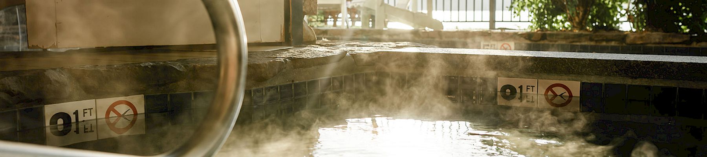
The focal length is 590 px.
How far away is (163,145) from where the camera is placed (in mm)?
2184

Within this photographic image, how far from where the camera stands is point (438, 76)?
345 cm

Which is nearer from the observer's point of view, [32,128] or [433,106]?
[32,128]

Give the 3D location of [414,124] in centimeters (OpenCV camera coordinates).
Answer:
(27, 21, 264)

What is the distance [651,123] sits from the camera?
8.61ft

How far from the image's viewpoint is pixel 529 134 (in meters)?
2.42

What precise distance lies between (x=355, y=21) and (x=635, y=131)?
10166mm

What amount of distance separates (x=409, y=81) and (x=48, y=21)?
2.01 metres

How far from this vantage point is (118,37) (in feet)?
11.1

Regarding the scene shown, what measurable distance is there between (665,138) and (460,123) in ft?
2.68

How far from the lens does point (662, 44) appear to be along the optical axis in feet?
17.8

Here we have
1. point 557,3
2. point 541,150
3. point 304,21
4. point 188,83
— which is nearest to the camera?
point 541,150

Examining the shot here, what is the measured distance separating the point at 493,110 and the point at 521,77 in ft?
1.17

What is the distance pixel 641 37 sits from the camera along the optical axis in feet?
18.1

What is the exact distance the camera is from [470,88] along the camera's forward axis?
11.1 feet

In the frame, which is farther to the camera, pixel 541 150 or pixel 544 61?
pixel 544 61

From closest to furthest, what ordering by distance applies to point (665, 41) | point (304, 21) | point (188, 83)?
1. point (188, 83)
2. point (304, 21)
3. point (665, 41)

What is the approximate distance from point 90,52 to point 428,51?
1.92 metres

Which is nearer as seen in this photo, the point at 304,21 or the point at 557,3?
the point at 304,21

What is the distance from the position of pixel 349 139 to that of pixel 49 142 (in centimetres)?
109

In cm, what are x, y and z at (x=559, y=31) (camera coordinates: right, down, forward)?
(221, -50, 631)

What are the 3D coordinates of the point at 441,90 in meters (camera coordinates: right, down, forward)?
(0.52, 0.07, 3.45)

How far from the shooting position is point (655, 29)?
5.75 m
